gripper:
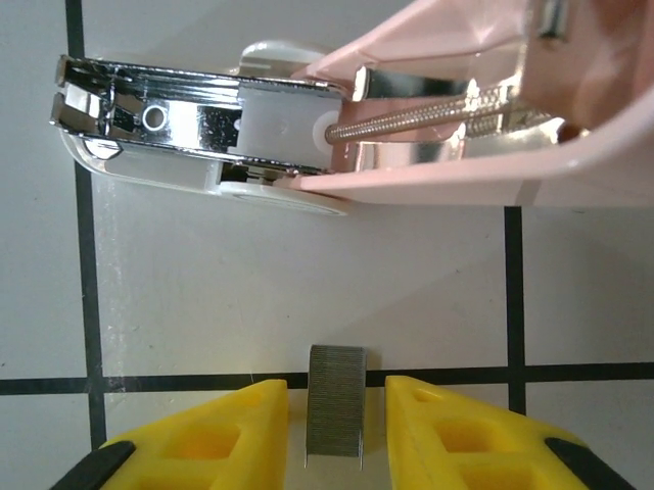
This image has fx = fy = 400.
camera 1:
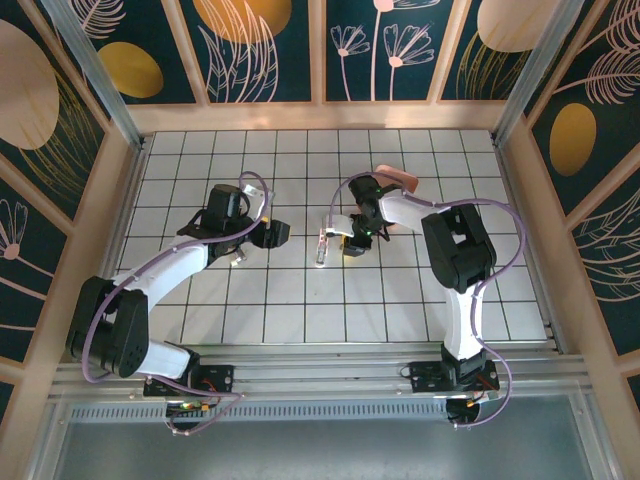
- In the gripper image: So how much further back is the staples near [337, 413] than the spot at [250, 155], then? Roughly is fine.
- 21 mm
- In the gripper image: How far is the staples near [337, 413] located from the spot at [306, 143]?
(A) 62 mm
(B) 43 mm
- A
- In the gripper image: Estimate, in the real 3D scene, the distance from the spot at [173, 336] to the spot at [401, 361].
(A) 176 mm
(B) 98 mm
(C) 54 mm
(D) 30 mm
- C
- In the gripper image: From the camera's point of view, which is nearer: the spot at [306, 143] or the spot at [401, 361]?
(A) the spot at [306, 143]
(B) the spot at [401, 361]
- A
